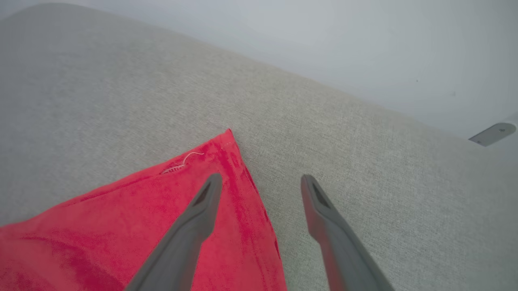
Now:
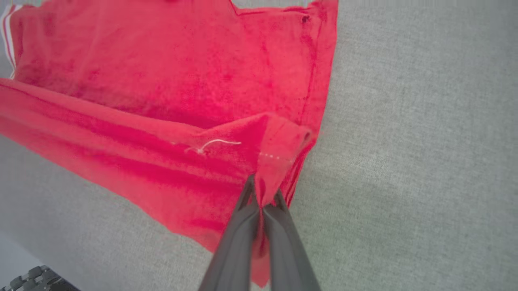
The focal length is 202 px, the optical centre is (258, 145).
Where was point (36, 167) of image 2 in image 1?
out of view
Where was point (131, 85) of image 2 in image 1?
[120, 268]
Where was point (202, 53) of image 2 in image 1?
[212, 245]
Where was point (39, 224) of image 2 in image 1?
out of view
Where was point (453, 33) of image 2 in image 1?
[470, 255]
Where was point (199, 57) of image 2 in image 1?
[209, 251]
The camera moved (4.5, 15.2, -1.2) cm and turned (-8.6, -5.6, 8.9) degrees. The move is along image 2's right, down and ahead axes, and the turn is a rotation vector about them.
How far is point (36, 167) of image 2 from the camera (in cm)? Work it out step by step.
Match in image 1: out of view, so can't triangulate
Depth: about 21.3 cm
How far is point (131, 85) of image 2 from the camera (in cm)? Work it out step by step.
Match in image 1: (120, 268)
Lens distortion: small
Without the rotation = (120, 268) rotated by (8.6, 5.6, -8.9) degrees = (172, 240)
Disparity in y = 240 - 85 = 155 px
Pixels from centre = 240 - 145 = 95 px
Depth = (focal length * move down - pixels from centre * move ahead) / disparity = (202 * 15.2 - 95 * (-1.2)) / 155 = (3070.4 - (-114)) / 155 = 3184.4 / 155 = 20.5 cm
